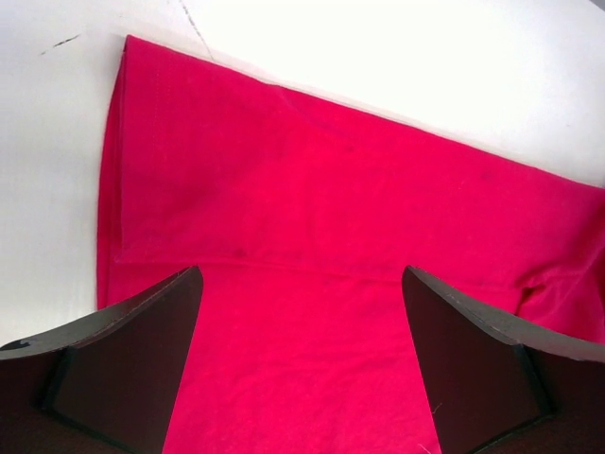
Would you say the point at column 453, row 331 or the point at column 363, row 53 is farther from the camera? Answer in a sentence. Answer: In terms of distance to the camera, between the point at column 453, row 331 and the point at column 363, row 53 the larger belongs to the point at column 363, row 53.
How far is the point at column 363, row 53 from the point at column 394, row 370? (in cm) A rough figure will do. Answer in a sentence. Answer: The point at column 394, row 370 lies at a distance from the point at column 363, row 53 of about 27 cm.
is the point at column 458, row 41 closer than 20 cm to the camera Answer: No
what depth is the point at column 394, row 370 at
(in cm) A rough figure will do. Answer in a sentence. Answer: Judging by eye, the point at column 394, row 370 is 34 cm from the camera.
Estimate depth: the point at column 438, row 395. (in cm) A rough figure will do. Answer in a sentence. Answer: Seen from the camera, the point at column 438, row 395 lies at a depth of 11 cm.
